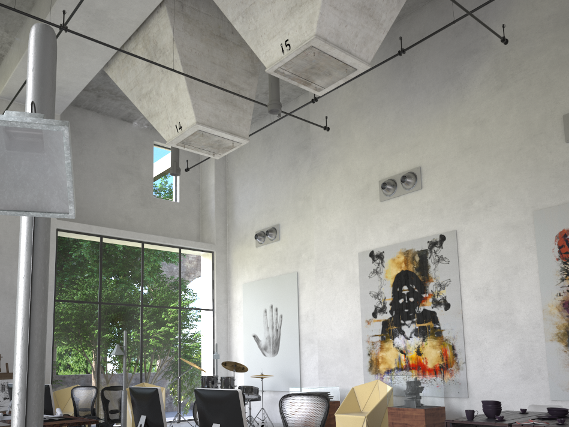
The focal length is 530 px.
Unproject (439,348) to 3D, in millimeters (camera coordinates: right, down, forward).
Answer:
(2860, 2458, 9439)

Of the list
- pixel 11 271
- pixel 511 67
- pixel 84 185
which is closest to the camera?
pixel 511 67

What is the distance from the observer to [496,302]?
348 inches

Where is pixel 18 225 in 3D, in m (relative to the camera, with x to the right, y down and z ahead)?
(-6.14, 0.28, 12.27)

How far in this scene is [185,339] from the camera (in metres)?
34.5

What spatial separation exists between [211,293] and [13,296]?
2454 centimetres

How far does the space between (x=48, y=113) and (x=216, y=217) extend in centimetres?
1503

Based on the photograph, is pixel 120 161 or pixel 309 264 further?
pixel 120 161

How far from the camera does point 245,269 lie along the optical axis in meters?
15.2

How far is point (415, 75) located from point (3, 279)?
32.5 ft

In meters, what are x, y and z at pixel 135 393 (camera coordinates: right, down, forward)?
(-1.61, 1.92, 5.44)

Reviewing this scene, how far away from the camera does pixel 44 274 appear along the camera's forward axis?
0.99 metres

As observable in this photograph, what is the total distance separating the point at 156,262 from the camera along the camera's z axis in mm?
35102

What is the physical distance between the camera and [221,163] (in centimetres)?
1666

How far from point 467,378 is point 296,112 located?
842 cm

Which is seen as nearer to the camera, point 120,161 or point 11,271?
point 11,271

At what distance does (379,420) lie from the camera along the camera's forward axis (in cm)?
915

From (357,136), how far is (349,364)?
5023 millimetres

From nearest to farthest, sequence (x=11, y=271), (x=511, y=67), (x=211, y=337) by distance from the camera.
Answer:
(x=511, y=67) < (x=11, y=271) < (x=211, y=337)

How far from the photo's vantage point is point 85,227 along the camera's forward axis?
13.3 m

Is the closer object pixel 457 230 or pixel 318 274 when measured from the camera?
pixel 457 230

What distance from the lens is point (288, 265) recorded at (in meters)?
13.8

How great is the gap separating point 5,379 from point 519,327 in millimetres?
10094
